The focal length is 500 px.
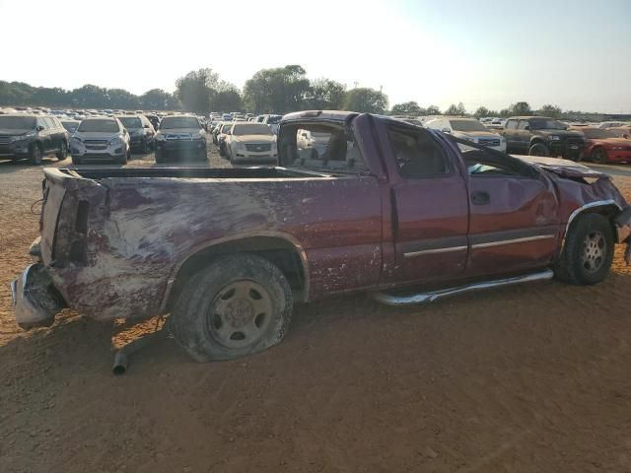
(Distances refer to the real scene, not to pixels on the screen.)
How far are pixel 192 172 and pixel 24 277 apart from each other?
1.93 m

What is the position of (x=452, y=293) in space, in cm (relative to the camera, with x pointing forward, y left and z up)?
(433, -119, -50)

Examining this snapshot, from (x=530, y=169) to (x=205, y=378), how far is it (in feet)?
11.8

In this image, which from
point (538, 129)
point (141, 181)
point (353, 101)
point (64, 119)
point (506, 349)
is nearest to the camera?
point (141, 181)

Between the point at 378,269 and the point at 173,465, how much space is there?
6.93 ft

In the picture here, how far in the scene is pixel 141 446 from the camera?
2.67 meters

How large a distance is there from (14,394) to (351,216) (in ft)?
8.43

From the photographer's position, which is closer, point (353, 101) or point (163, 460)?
point (163, 460)

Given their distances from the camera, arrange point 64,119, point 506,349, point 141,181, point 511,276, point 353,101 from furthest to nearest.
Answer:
point 353,101 → point 64,119 → point 511,276 → point 506,349 → point 141,181

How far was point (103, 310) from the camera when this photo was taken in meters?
3.22

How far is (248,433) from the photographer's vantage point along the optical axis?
9.18ft

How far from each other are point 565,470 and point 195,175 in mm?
3964

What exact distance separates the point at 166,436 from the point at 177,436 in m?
0.07

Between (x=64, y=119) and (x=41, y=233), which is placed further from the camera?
(x=64, y=119)

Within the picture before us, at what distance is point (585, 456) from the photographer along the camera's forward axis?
260cm

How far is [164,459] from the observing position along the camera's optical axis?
258 centimetres

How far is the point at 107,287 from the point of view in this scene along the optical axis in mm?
3188

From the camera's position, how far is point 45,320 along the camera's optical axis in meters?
3.33

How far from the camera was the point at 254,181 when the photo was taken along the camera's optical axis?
11.5ft

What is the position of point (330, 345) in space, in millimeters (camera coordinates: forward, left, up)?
(3852, -119, -847)

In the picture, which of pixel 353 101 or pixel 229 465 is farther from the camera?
pixel 353 101

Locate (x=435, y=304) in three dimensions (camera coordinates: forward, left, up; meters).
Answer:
(4.67, -1.13, -0.65)

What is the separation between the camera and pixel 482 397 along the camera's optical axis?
3.14 m
